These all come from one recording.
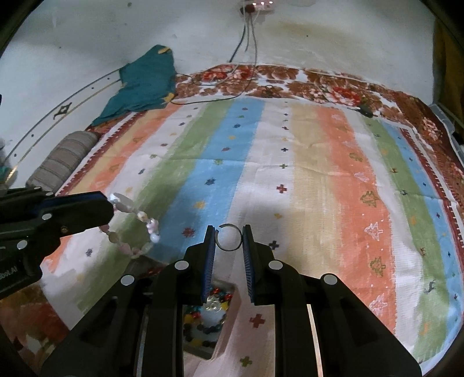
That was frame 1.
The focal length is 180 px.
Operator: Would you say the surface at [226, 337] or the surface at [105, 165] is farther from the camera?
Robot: the surface at [105, 165]
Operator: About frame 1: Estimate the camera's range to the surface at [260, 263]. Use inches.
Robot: 3.2 inches
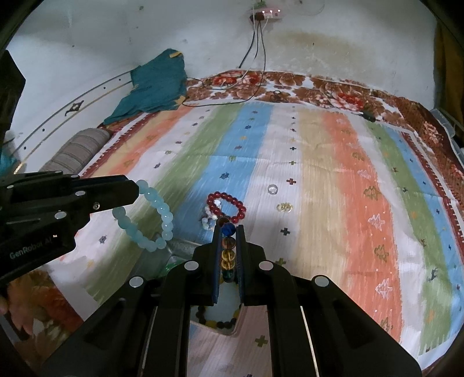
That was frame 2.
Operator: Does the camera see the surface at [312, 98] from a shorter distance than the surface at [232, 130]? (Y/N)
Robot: N
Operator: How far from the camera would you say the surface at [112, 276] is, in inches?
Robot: 8.9 inches
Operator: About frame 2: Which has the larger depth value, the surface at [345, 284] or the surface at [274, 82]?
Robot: the surface at [274, 82]
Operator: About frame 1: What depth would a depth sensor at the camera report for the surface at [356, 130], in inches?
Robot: 17.7 inches
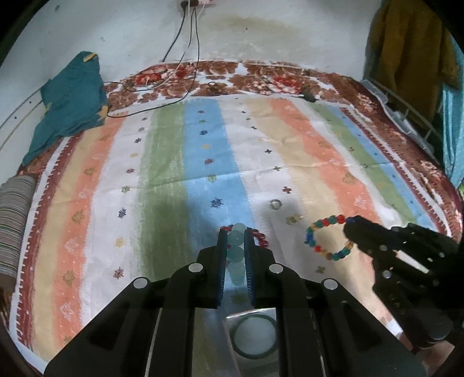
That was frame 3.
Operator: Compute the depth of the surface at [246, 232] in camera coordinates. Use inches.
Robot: 4.6 inches
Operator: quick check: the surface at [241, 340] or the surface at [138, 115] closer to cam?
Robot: the surface at [241, 340]
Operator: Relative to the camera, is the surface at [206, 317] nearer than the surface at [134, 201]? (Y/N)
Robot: Y
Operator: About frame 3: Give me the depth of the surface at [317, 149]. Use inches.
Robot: 17.8 inches
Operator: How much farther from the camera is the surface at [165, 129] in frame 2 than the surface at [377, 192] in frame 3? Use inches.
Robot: 8.5 inches
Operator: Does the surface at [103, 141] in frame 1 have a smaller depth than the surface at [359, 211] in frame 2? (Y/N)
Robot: N
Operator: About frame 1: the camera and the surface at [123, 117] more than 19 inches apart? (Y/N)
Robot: Y
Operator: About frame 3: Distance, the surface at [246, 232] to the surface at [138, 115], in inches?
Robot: 23.7 inches
